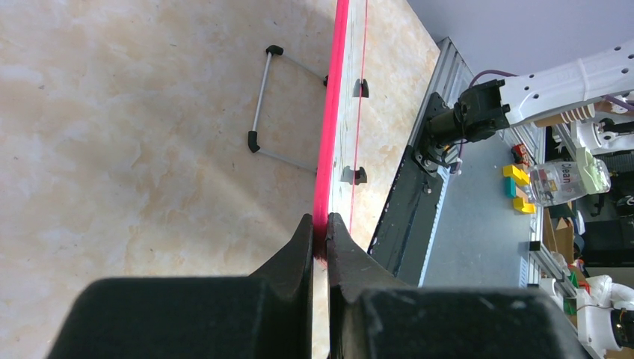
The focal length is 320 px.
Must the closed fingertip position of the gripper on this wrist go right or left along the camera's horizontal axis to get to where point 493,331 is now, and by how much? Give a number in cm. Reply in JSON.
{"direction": "right", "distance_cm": 1.6}

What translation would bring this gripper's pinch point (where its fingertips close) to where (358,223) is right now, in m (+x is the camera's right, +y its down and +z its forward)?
(0.053, 0.045, 0.325)

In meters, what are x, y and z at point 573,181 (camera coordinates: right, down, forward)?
(0.648, 0.005, 0.826)

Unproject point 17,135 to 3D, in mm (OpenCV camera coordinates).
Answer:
(-242, -35, 253)

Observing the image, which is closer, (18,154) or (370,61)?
(18,154)

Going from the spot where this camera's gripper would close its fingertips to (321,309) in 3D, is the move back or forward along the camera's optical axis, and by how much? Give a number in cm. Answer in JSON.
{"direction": "back", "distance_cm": 3.9}

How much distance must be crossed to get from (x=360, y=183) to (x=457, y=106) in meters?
0.245

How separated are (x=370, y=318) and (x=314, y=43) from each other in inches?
20.04

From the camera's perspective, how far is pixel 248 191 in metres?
0.372

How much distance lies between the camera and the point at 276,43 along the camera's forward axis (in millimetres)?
444

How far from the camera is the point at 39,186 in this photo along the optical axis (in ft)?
0.836

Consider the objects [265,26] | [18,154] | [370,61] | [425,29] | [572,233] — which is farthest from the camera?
[572,233]

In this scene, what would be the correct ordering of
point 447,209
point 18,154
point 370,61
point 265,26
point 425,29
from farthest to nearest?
point 425,29, point 447,209, point 370,61, point 265,26, point 18,154

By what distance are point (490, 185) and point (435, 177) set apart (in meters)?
0.242

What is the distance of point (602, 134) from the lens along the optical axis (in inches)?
30.97

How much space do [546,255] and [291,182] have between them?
0.799m

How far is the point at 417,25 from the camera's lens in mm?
728

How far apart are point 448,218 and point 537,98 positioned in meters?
0.261

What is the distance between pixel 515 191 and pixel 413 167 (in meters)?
0.422

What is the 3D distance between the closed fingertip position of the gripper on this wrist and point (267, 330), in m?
0.113

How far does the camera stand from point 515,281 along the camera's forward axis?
0.762 metres

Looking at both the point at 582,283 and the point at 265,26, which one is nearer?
the point at 265,26

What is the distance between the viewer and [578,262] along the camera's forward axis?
100.3 cm

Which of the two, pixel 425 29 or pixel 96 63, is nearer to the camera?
pixel 96 63

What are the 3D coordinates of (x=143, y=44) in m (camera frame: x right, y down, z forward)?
(-0.185, -0.139, 0.329)

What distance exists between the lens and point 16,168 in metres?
0.249

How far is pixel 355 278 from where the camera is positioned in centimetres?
7.6
